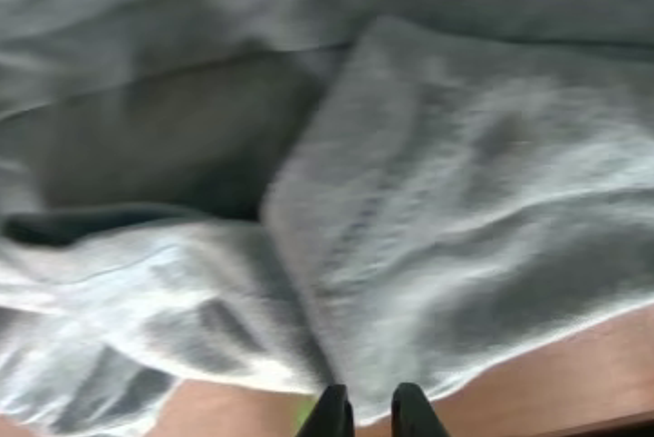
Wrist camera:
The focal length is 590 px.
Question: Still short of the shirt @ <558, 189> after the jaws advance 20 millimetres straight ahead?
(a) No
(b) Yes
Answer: (a) No

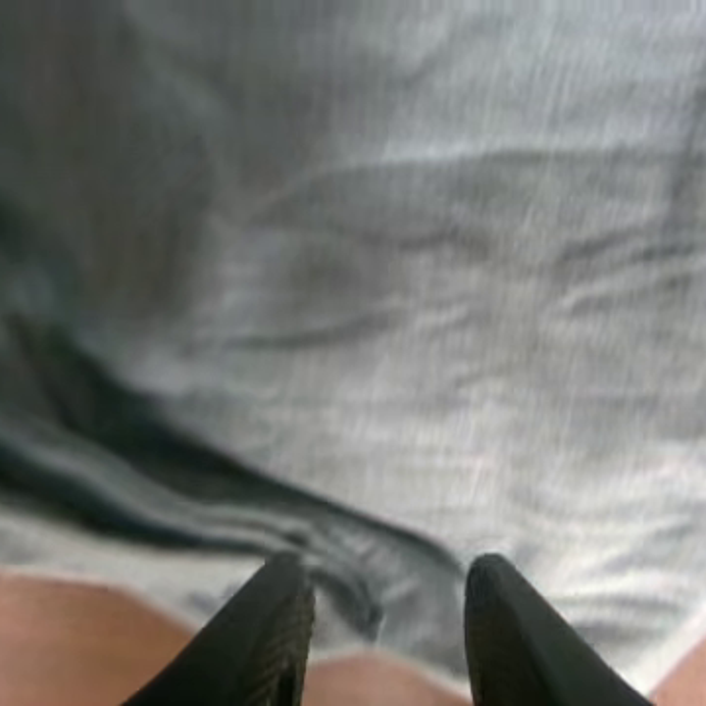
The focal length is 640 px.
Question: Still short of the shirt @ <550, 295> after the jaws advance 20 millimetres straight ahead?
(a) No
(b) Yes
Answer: (b) Yes

